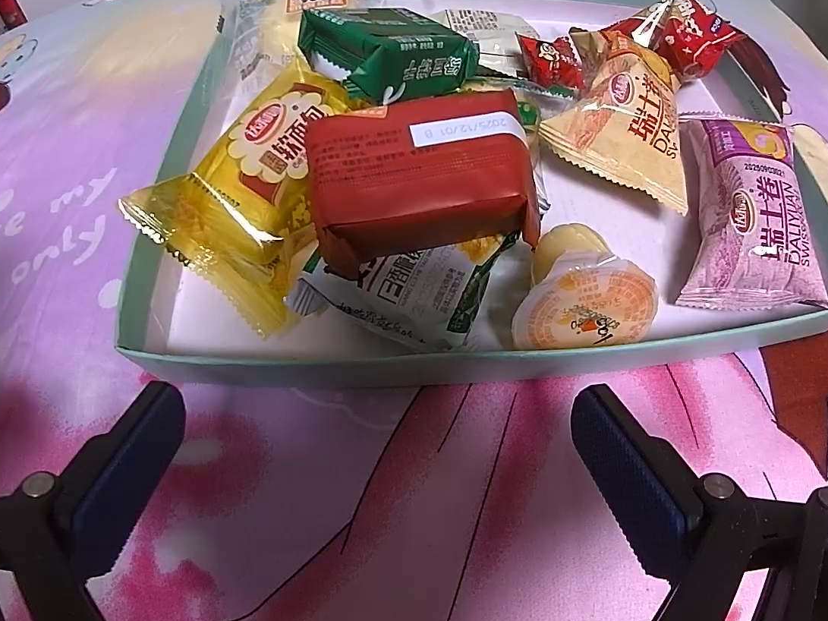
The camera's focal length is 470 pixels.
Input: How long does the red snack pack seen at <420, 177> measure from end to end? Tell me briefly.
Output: Around 65 mm, longest side.
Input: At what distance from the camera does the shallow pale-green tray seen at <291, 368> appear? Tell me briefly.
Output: The camera is 136 mm from the shallow pale-green tray seen at <291, 368>.
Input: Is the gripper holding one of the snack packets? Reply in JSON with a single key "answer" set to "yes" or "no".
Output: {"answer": "no"}
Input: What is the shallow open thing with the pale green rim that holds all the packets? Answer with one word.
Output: Tray
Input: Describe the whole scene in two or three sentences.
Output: A shallow tray with a pale green rim holds an assortment of individually wrapped snacks in red, green, yellow, tan and purple packaging. It rests on a colourful pink and purple printed surface. Two dark gripper fingers reach in from the bottom corners of the view.
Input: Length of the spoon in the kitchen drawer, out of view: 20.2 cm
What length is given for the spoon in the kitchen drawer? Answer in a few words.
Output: 20.2 cm
